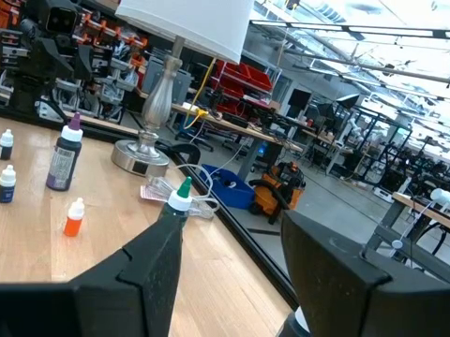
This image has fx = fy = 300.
From the lens, the orange bottle seen at (77, 207) is about 36.1 cm away.
The arm's lateral step to align the jaws with the white cap seen at (8, 173) is 24.9 cm to the left.
The separation between the fingertips and the purple-capped bottle seen at (67, 150) measures 38.4 cm.
